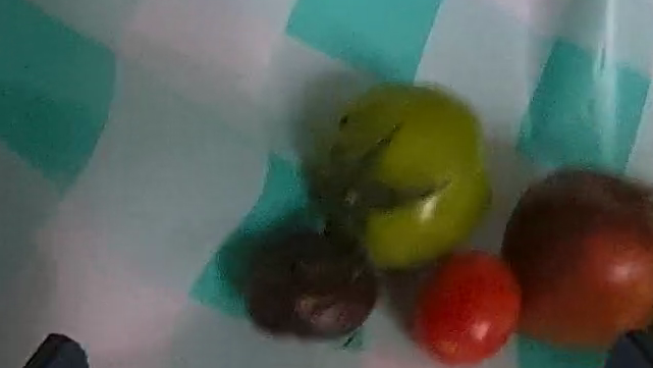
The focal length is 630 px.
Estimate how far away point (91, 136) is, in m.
0.136
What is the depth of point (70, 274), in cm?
13.7
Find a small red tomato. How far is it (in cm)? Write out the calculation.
Pixel: (466, 308)
Endpoints: (450, 365), (484, 252)
Size in the image = √((484 − 450)² + (365 − 252)²) = 118 px
Actual size ≈ 3.6 cm
Distance = focal length × actual size / size in the image = 630 × 3.6 / 118 = 19.2 cm
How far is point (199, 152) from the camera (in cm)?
17.0
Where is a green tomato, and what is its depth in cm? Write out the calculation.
Pixel: (417, 171)
Endpoints: (346, 106), (470, 238)
Size in the image = √((470 − 346)² + (238 − 106)²) = 181 px
Actual size ≈ 5.7 cm
Distance = focal length × actual size / size in the image = 630 × 5.7 / 181 = 19.8 cm
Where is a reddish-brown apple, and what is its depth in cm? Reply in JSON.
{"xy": [591, 257], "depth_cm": 18.4}
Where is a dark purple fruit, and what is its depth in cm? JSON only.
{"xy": [308, 282], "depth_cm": 16.7}
